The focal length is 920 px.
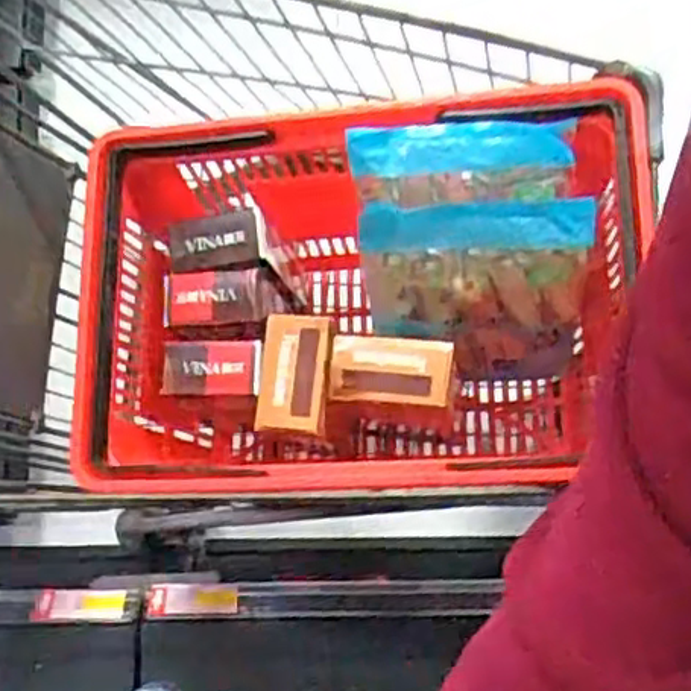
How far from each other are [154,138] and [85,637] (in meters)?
0.52

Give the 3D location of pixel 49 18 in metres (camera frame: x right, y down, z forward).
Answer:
(-0.271, -0.298, 0.858)

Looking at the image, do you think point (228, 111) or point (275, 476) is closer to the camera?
point (275, 476)

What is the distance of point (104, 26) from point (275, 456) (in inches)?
18.24

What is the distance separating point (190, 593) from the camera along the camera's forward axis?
0.98 metres

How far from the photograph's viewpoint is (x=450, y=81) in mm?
839

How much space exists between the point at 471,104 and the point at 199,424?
41.0 centimetres

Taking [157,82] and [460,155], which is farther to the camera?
[157,82]

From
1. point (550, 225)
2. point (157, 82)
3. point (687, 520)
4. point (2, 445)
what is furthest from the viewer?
point (157, 82)

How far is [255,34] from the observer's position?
33.31 inches

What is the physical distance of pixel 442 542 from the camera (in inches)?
50.52

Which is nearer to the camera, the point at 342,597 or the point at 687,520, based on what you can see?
the point at 687,520

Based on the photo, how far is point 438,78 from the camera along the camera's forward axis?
839 millimetres

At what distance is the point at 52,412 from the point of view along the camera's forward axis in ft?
3.07

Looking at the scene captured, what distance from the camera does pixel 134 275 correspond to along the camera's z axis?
2.841ft

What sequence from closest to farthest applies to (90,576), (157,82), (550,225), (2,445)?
(550,225), (2,445), (157,82), (90,576)

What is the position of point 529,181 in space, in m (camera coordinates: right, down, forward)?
(0.153, -0.136, 0.780)

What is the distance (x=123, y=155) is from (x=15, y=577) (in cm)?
70.9

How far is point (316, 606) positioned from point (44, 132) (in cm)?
55.8

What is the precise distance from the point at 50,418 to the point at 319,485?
0.34 m

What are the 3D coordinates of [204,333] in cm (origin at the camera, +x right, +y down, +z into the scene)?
(-12.9, -1.1, 84.6)

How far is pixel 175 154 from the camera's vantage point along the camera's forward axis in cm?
84.9

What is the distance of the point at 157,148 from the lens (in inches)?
33.11
